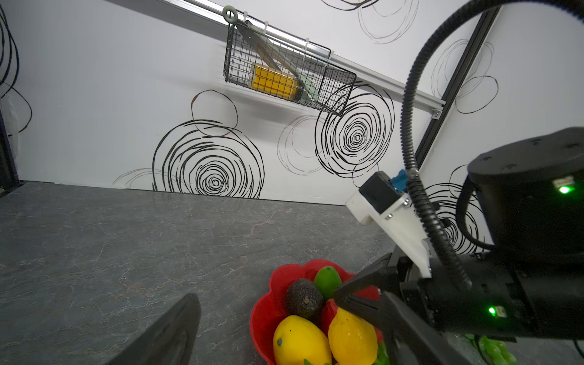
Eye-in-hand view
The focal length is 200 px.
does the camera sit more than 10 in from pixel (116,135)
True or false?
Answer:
true
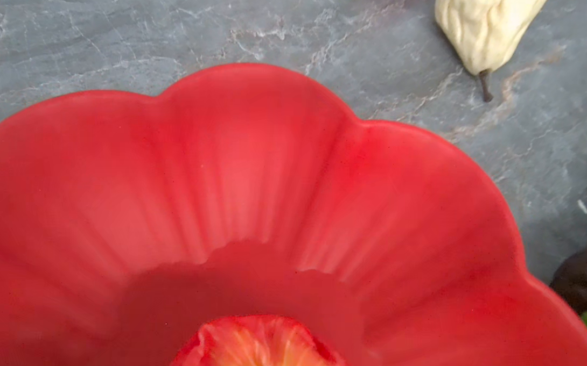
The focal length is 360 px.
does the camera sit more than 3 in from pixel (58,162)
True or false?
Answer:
true
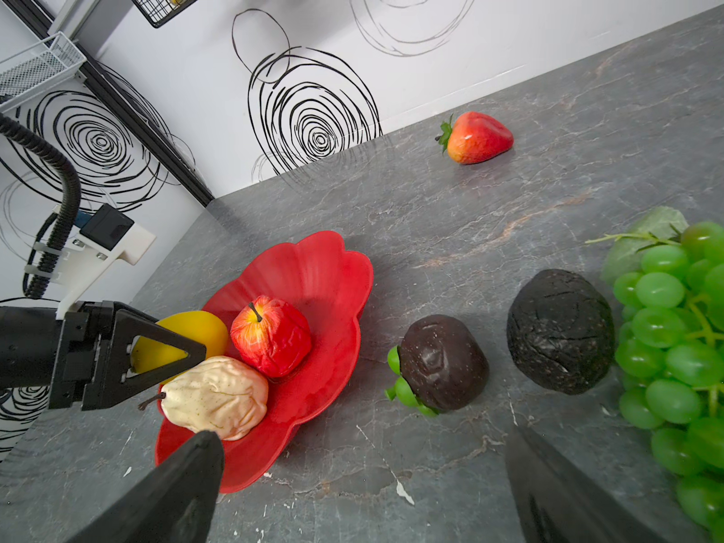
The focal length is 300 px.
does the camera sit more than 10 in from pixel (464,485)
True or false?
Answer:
false
